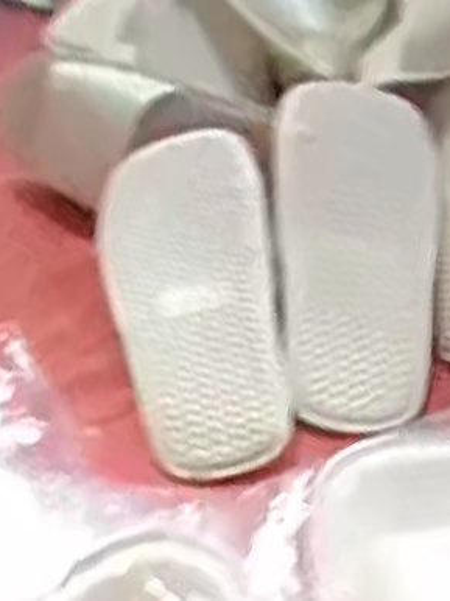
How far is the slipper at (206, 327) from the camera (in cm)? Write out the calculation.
Edges: (171, 136), (213, 479)
Actual size parallel to the image plane: about 19.7 cm
Apparent size = sqrt((213 - 171)^2 + (479 - 136)^2) = 346 px
Focal length: about 1130 px
Distance from the camera = focal length * actual size / apparent size = 1130 * 19.7 / 346 = 64.3 cm
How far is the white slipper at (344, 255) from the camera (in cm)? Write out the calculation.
Edges: (355, 83), (355, 432)
Actual size parallel to the image plane: about 21.3 cm
Apparent size = 432 - 83 = 349 px
Distance from the camera = focal length * actual size / apparent size = 1130 * 21.3 / 349 = 69.0 cm
